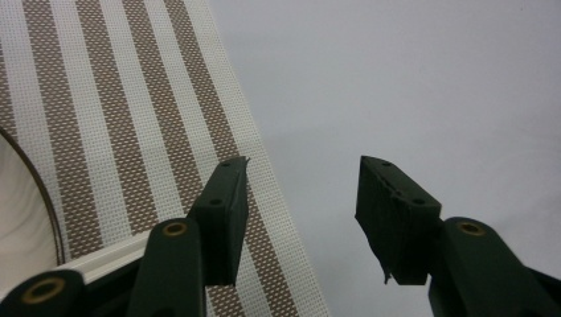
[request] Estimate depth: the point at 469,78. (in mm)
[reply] 238 mm
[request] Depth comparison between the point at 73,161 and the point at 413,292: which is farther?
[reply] The point at 413,292
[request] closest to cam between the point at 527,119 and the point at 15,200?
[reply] The point at 15,200
